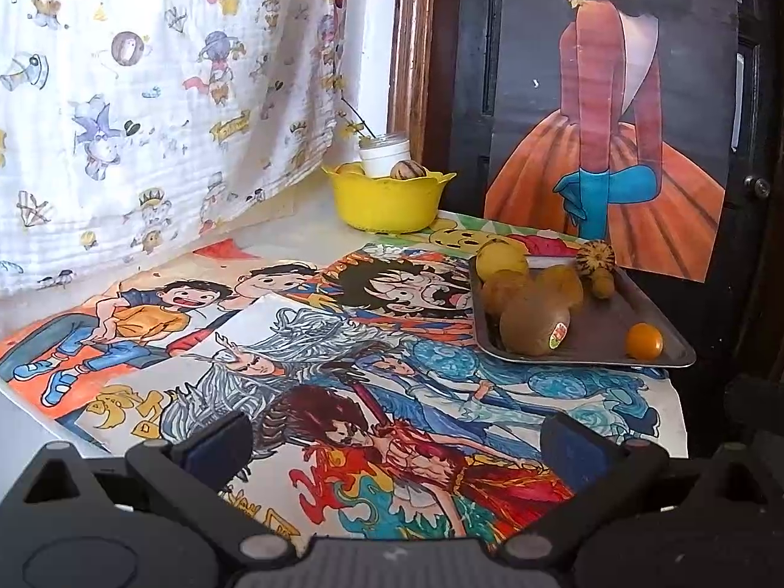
<question>Between the small orange at x=644, y=341 and the image centre, which has the larger pixel x-coordinate, the centre or the object?</question>
<answer>The object</answer>
<question>Gust hitting the cartoon-printed cloth at x=120, y=58 on its outward-facing side: would it move right or left in the photo?</question>
<answer>Right</answer>
